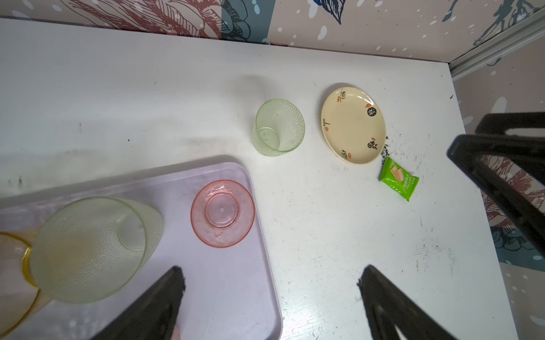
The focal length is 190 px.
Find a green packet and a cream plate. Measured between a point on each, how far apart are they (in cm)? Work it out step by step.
Green packet: at (396, 177), depth ≈ 38.8 cm
Cream plate: at (352, 119), depth ≈ 39.8 cm
Difference across the image ≈ 14.0 cm
Depth difference = 39.8 - 38.8 = 1.0 cm
Distance = sqrt(difference across the image^2 + depth difference^2) = sqrt(14.0^2 + 1.0^2) = 14.0 cm
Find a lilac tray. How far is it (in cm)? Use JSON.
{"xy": [230, 307], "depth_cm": 28.1}
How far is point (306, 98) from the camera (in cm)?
37.8
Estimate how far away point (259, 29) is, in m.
0.361
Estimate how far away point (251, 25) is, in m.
0.351
